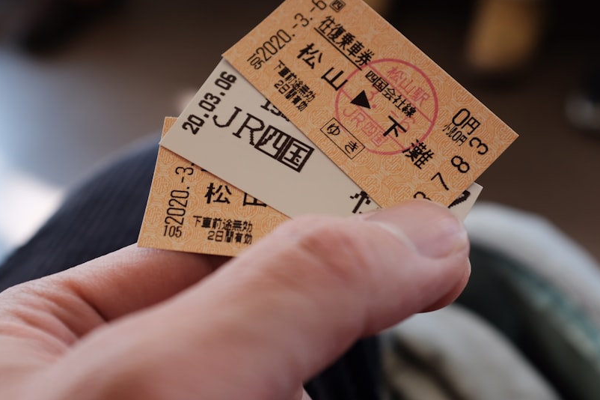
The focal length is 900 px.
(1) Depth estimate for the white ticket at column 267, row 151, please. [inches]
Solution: It's roughly 7.2 inches from the lens.
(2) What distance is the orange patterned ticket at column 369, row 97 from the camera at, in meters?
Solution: I'd say 0.183 meters.
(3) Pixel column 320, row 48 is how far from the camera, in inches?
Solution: Roughly 7.3 inches from the viewpoint.
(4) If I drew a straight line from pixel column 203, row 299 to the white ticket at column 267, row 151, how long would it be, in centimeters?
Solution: roughly 4.7 centimeters
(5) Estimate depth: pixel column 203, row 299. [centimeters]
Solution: It's about 14.4 centimeters away.
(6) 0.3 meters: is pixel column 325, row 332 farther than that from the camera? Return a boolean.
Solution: False
